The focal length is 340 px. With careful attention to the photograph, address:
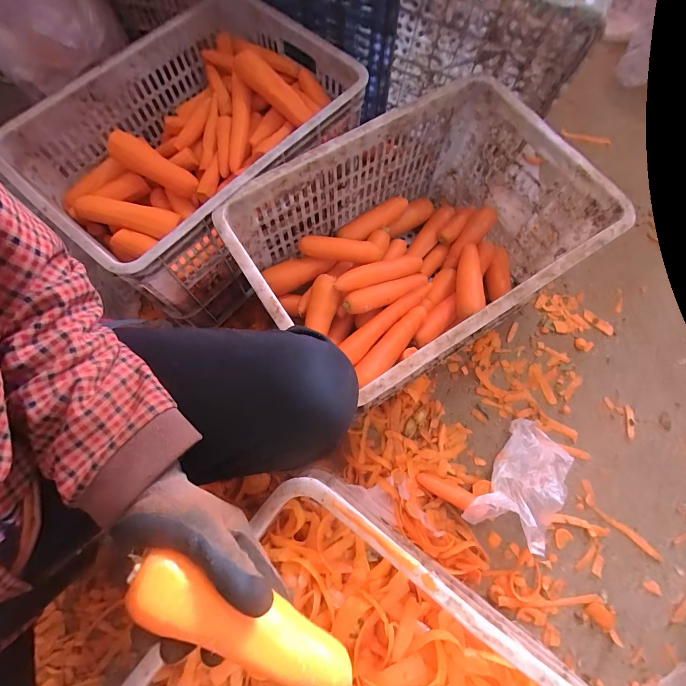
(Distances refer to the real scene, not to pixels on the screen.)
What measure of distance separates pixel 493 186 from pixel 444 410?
0.443 metres

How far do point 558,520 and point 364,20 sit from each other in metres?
0.966

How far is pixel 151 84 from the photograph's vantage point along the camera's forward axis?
24.16 inches

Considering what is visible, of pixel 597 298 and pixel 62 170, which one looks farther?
pixel 597 298

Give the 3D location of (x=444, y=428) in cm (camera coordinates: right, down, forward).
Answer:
(19.5, 16.6, 66.2)

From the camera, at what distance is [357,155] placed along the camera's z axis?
1.785 ft

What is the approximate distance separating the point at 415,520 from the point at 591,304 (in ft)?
1.938

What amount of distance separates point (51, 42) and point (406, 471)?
96.2cm

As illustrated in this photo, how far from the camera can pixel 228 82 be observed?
64.0cm

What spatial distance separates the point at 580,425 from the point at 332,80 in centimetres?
79.1

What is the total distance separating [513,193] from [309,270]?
402 millimetres

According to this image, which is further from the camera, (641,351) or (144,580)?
(641,351)

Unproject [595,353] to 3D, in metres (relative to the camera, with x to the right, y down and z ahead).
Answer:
(0.523, 0.022, 0.709)

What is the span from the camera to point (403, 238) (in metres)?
0.754

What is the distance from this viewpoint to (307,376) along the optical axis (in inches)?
11.22

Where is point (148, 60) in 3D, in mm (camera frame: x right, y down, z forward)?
(-336, -488, 592)

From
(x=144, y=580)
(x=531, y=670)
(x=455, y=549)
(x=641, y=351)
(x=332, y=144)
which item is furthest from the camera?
(x=641, y=351)

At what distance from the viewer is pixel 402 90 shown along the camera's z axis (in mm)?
723

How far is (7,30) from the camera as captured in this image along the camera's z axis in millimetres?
572

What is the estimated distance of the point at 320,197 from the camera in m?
0.577

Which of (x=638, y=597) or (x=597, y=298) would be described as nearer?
(x=638, y=597)

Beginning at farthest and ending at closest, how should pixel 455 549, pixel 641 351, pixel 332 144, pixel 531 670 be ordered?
1. pixel 641 351
2. pixel 455 549
3. pixel 332 144
4. pixel 531 670

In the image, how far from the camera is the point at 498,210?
0.673 metres
